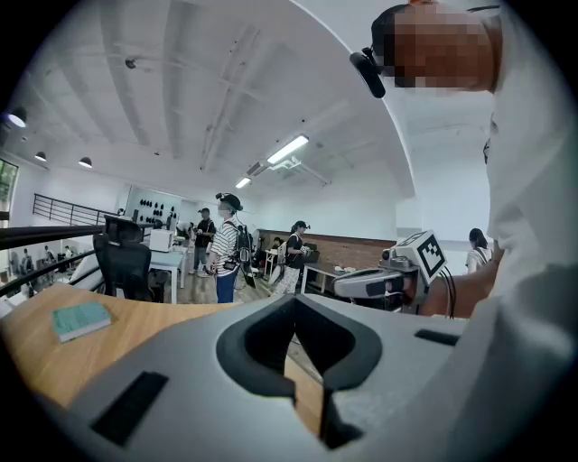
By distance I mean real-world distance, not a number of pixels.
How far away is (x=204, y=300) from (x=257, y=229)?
13.749 feet

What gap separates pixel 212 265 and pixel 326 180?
307.8 cm

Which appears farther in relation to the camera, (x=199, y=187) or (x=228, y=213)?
(x=199, y=187)

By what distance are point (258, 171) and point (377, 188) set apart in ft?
9.198

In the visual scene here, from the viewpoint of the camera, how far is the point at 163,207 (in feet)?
16.361

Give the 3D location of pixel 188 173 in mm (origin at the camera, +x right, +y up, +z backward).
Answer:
(-4138, 2209, -4568)

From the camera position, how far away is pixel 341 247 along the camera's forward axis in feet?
9.769

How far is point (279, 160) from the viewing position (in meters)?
2.930

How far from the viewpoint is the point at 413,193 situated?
5.327 feet

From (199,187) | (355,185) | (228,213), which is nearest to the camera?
(228,213)

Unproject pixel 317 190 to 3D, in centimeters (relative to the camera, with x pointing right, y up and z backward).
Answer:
(75.8, 103.7, -368.3)

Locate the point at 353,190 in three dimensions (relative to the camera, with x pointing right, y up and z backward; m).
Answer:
(1.434, 0.842, -2.869)

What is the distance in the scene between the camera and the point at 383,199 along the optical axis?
92.47 inches

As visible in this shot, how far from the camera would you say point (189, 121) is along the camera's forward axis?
2.335 metres

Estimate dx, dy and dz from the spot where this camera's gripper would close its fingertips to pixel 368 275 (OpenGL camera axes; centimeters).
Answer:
(11.1, -2.0, -7.7)

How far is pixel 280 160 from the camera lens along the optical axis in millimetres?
2942

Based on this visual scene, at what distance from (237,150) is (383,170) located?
12.295 ft

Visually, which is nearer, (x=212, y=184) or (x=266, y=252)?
(x=266, y=252)

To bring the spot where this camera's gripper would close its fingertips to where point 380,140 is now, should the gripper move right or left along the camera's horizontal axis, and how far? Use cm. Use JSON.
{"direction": "right", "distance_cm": 77.6}

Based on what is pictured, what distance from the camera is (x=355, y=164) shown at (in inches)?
114.24

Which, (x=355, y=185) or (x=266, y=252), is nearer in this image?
(x=355, y=185)

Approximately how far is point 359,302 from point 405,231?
7.755 ft

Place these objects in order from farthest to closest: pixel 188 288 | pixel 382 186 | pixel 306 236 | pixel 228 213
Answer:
pixel 306 236 → pixel 382 186 → pixel 188 288 → pixel 228 213

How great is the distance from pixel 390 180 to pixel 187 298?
417.1cm

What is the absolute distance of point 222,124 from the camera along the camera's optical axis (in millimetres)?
2366

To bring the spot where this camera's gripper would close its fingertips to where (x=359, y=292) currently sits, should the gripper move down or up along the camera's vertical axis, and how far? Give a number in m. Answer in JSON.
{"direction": "down", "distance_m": 0.041}

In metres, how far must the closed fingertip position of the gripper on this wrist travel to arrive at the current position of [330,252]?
3.262
